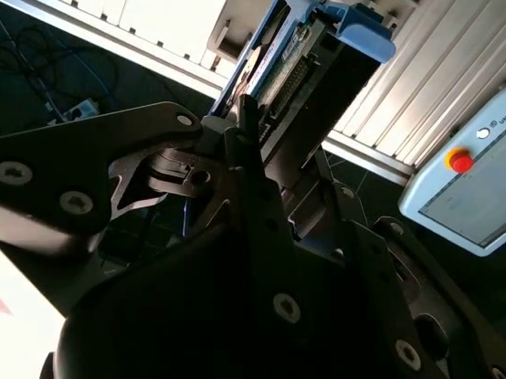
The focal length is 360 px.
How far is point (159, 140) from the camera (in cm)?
10.0
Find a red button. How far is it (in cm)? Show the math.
Location: (460, 162)
Edges: (453, 154), (469, 169)
Apparent size = √((469 - 453)² + (169 - 154)²) = 22 px
Actual size ≈ 3.1 cm
Depth = focal length · actual size / apparent size = 360 · 3.1 / 22 = 50.7 cm
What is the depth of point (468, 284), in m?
1.862
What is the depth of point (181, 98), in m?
1.408
